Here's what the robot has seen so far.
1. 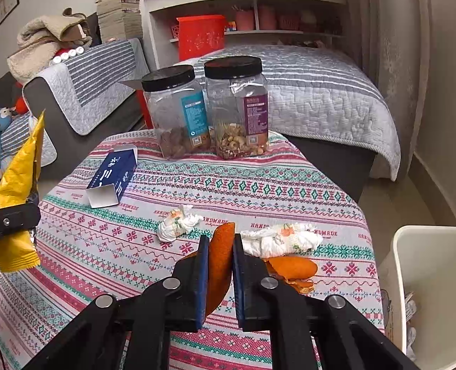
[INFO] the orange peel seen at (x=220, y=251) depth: 4.1 in
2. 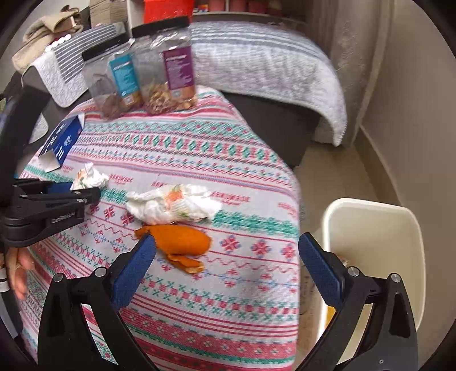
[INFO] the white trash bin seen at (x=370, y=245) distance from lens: 9.8 in
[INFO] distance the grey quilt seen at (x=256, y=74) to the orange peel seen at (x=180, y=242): 12.1 in
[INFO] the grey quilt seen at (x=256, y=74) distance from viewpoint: 11.0 in
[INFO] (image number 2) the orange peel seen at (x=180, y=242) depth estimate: 5.5 in
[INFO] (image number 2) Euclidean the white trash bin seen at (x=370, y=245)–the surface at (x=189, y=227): 13.5 in
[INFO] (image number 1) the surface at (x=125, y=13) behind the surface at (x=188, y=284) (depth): 28.8 in
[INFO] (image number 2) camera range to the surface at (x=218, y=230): 6.5 in
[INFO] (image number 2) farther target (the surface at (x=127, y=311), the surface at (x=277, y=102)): the surface at (x=277, y=102)
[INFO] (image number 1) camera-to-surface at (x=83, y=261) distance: 9.6 in
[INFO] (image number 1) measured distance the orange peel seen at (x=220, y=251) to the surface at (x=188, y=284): 1.2 in
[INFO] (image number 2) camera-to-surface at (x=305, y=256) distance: 3.8 in
